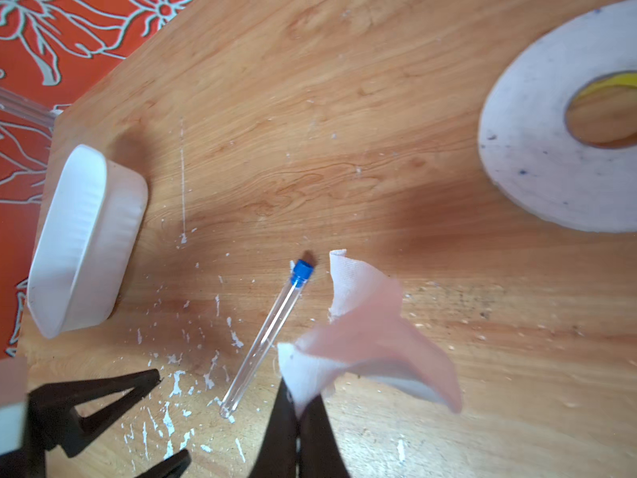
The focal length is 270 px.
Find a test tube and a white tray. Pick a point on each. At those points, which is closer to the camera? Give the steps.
Test tube: pixel (303, 269), depth ~ 26.5 cm
White tray: pixel (80, 299), depth ~ 39.7 cm
Depths: 26.5 < 39.7
Closer: test tube
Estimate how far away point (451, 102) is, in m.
0.23
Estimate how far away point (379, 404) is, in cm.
21.4
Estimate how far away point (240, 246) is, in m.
0.33
